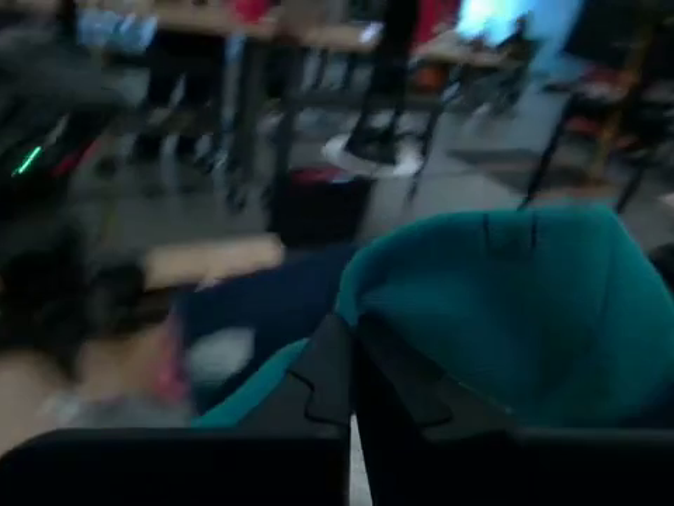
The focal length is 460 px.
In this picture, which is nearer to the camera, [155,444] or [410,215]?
[155,444]

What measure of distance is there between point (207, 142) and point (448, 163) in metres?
2.049

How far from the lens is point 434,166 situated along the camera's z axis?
3.846 m

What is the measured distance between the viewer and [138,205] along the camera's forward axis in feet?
7.903

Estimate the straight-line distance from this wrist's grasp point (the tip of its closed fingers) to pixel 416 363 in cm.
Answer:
3.2

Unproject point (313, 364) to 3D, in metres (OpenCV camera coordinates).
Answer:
(-0.004, 0.019, 0.078)

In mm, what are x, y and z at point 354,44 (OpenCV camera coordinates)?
(89, -1129, 2482)

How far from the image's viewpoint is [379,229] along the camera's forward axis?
271.1 cm

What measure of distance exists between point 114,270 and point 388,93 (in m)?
1.567

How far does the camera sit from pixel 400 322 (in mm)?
113

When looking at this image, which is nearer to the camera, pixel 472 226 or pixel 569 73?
pixel 472 226

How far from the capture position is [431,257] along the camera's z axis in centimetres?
11.4

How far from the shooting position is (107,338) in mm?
581

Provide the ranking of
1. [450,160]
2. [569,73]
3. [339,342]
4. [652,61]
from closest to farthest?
[339,342]
[652,61]
[569,73]
[450,160]

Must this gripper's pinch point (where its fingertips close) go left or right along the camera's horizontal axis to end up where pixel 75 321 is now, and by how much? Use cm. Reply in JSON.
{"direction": "left", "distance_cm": 22.3}

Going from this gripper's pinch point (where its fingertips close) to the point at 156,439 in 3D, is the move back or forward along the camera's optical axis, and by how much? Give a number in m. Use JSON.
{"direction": "back", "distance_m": 0.075}

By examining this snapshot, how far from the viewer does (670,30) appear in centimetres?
208.0

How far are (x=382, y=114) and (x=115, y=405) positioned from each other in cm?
158.5

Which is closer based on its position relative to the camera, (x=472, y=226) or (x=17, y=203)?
(x=472, y=226)

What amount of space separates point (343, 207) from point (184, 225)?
83.4 centimetres

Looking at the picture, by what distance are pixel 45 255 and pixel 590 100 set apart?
2.655 meters

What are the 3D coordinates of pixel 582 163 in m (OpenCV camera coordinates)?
(1.841, -0.672, 3.557)

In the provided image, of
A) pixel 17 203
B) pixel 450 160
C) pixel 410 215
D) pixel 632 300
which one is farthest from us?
pixel 450 160

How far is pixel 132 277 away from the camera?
0.421 metres

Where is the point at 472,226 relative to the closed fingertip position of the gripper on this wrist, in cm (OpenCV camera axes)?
(2.9, -2.6, 0.4)

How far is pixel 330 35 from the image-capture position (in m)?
2.453

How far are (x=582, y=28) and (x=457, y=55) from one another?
38.32 inches
